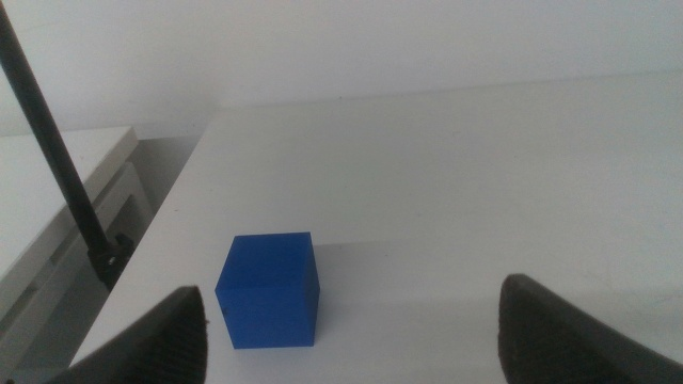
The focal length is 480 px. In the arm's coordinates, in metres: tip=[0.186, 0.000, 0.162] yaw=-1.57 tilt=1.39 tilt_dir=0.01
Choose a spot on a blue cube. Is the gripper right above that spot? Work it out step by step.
Blue cube: at (269, 290)
Spot straight below the gripper: below the picture
Offset right in the picture ≈ -0.048 m
Offset up in the picture ≈ 0.103 m
Picture right, in the arm's axes = (cos(yaw), sin(yaw)) = (cos(-1.57), sin(-1.57)) = (0.001, -1.000)
Picture up, in the arm's axes = (-sin(yaw), cos(yaw)) = (1.000, 0.001)
Move = offset right · picture right + offset up · picture up = -0.048 · (0.001, -1.000) + 0.103 · (1.000, 0.001) = (0.103, 0.048) m
New position = tip + move = (0.186, 0.000) + (0.103, 0.048) = (0.289, 0.048) m
Distance to move = √(0.103² + 0.048²) = 0.114 m
Lined up (within 0.02 m)? 0.114 ≥ 0.02, so no
